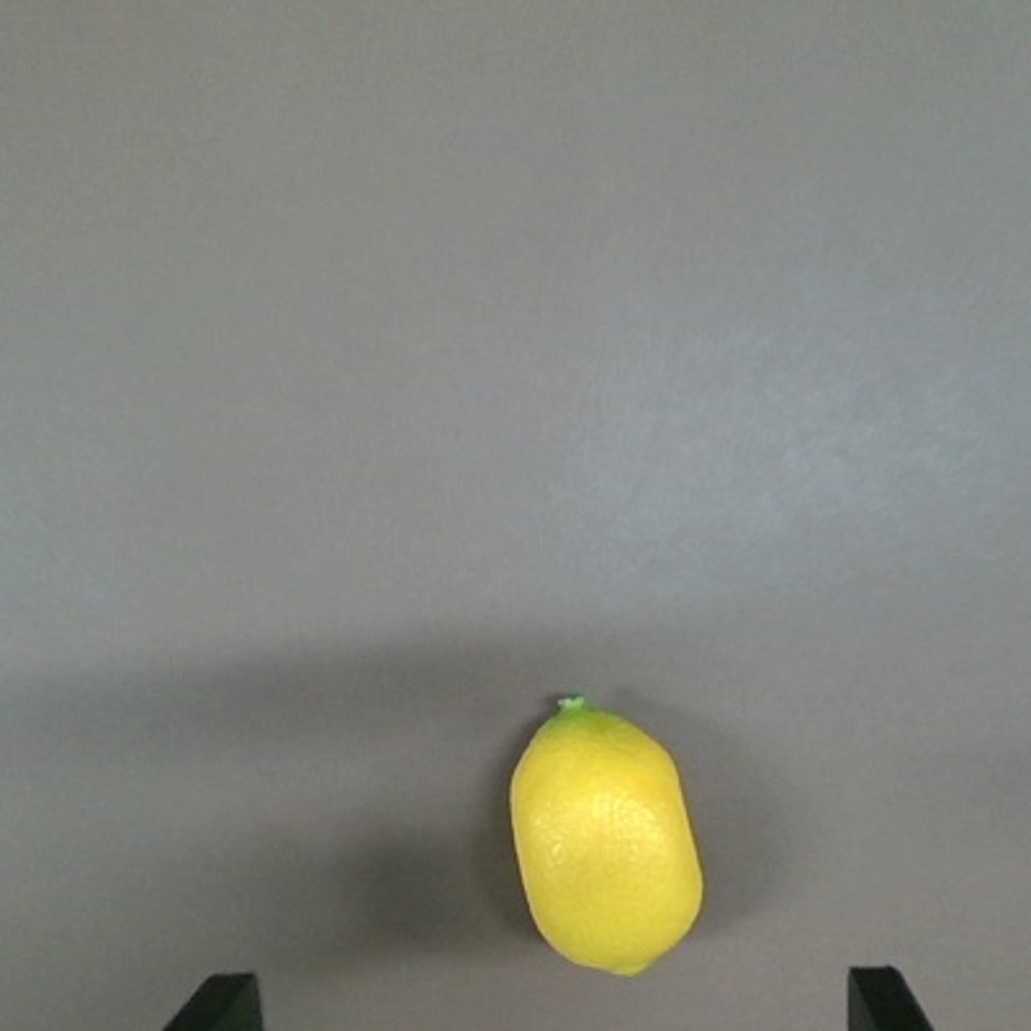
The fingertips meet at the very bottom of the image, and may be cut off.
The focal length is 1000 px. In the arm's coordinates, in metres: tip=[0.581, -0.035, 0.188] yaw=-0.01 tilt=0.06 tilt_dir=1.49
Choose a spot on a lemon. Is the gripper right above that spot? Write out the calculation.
Lemon: at (597, 803)
Spot straight below the gripper: (581, 794)
Error right in the picture ≈ 0.005 m
Error up in the picture ≈ -0.002 m
Picture right, in the arm's axes = (cos(yaw), sin(yaw)) = (cos(-0.01), sin(-0.01)) = (1.000, -0.010)
Picture up, in the arm's axes = (-sin(yaw), cos(yaw)) = (0.010, 1.000)
Move = error right × picture right + error up × picture up = 0.005 × (1.000, -0.010) + (-0.002) × (0.010, 1.000) = (0.005, -0.002) m
New position = tip + move = (0.581, -0.035) + (0.005, -0.002) = (0.586, -0.037) m
Length of the move = √(0.005² + (-0.002)²) = 0.005 m
Lined up (within 0.02 m)? 0.005 < 0.02, so yes
